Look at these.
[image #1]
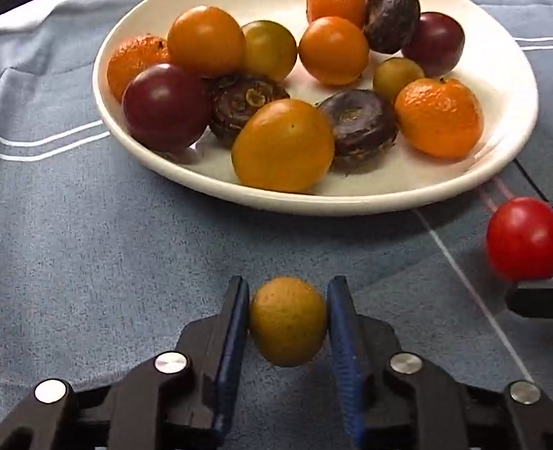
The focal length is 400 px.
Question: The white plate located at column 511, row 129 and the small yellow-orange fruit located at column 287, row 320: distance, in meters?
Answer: 0.139 meters.

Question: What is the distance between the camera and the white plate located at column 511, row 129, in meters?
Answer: 0.160 meters.

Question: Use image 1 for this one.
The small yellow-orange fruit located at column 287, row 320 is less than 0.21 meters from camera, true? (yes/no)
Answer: Yes.

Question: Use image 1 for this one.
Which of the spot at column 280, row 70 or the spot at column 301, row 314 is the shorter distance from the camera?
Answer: The spot at column 301, row 314.

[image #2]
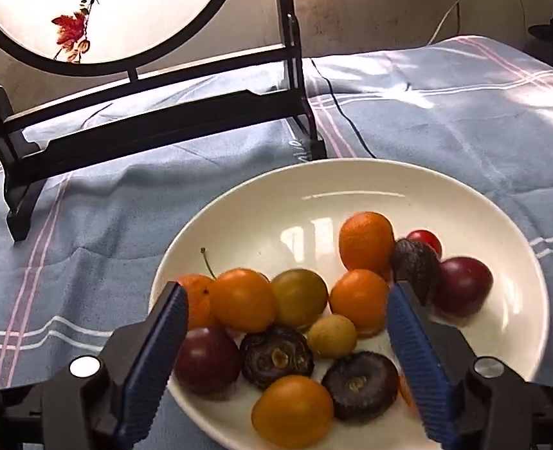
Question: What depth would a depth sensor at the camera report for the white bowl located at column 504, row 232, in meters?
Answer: 0.250 meters.

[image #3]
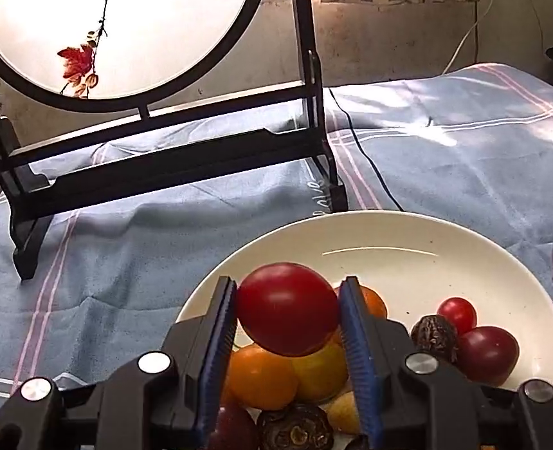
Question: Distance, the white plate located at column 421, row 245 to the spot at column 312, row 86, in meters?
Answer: 0.185 meters.

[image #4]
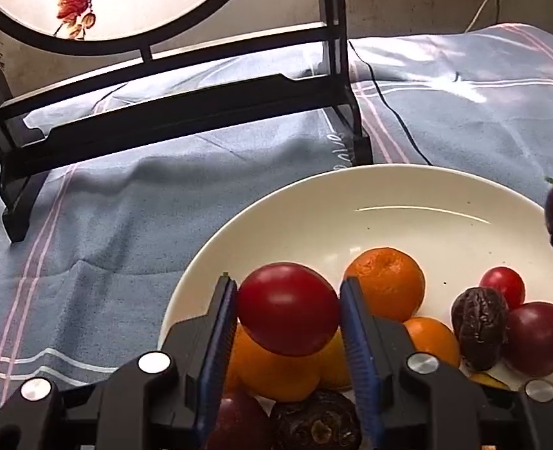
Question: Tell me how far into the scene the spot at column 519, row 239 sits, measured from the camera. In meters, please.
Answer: 0.226 meters.

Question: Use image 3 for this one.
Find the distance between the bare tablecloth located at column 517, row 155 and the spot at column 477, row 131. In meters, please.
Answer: 0.074 meters.

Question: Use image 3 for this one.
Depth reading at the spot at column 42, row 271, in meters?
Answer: 0.359 meters.

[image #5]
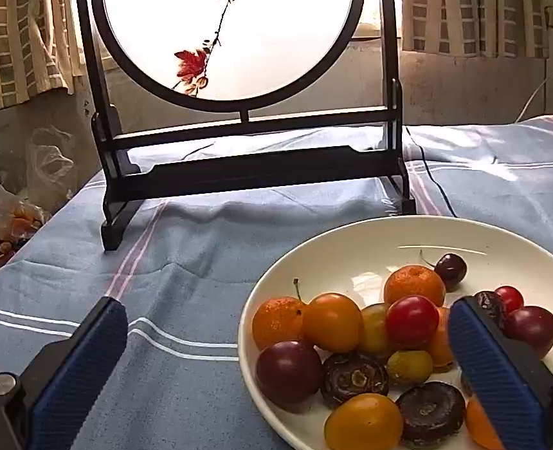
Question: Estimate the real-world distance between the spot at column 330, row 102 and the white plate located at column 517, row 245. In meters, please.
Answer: 0.886 meters.

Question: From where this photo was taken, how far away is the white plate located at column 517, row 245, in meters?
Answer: 0.292 meters.

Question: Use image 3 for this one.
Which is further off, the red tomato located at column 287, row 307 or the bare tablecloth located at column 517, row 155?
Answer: The bare tablecloth.

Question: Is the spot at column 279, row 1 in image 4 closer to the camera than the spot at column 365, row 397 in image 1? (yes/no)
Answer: No.

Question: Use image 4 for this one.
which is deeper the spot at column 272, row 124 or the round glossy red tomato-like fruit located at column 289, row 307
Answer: The spot at column 272, row 124.

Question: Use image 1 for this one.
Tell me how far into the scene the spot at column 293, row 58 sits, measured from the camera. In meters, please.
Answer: 0.197 meters.

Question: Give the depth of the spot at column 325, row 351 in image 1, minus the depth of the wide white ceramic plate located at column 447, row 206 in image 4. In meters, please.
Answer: -0.124 meters.

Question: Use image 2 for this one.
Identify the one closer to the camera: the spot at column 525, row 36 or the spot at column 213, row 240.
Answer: The spot at column 213, row 240.

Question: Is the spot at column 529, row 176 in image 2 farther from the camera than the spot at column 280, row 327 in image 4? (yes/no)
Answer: Yes.

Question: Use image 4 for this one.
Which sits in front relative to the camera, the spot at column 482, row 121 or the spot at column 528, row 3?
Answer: The spot at column 482, row 121.

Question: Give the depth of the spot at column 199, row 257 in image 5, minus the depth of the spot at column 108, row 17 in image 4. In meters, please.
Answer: 0.098 meters.

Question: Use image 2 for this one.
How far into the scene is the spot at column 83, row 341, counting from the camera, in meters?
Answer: 0.255 meters.

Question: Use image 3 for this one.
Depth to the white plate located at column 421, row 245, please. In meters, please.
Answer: 0.300 meters.

